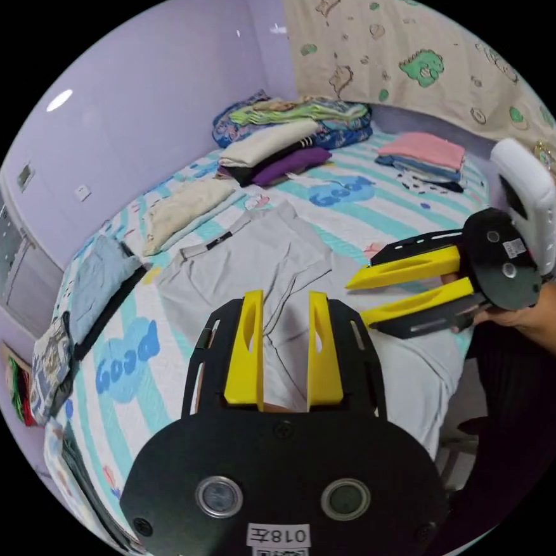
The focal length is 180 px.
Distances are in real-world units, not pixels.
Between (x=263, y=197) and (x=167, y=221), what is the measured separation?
1.050 feet

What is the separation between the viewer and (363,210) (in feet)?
1.364

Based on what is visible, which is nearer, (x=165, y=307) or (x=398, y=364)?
(x=398, y=364)

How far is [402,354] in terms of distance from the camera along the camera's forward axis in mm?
197

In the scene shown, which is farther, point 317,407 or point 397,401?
point 397,401

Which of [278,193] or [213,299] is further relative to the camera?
[278,193]

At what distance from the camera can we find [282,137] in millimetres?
536

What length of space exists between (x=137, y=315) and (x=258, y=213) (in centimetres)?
40.8

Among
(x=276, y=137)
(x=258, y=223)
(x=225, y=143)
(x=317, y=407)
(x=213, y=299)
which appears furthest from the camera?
(x=225, y=143)

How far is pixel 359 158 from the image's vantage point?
654 mm

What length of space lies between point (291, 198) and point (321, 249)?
0.248 metres

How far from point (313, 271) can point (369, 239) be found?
15.2 centimetres

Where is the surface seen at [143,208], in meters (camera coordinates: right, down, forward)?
(-0.775, -0.409, 0.824)

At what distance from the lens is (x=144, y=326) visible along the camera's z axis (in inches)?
13.04

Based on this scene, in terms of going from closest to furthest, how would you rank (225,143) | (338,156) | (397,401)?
1. (397,401)
2. (338,156)
3. (225,143)

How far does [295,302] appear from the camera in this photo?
28.8 cm

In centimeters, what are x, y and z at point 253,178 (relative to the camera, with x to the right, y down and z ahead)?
(-8.7, -34.9, 57.3)

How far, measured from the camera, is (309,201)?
1.565ft

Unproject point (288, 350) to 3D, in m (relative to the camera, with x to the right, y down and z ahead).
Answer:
(0.014, 0.104, 0.244)

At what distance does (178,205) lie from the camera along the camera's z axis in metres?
0.537

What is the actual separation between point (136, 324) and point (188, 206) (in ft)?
1.265

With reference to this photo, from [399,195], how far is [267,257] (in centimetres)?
46.4

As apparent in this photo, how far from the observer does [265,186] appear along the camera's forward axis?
1.891 feet
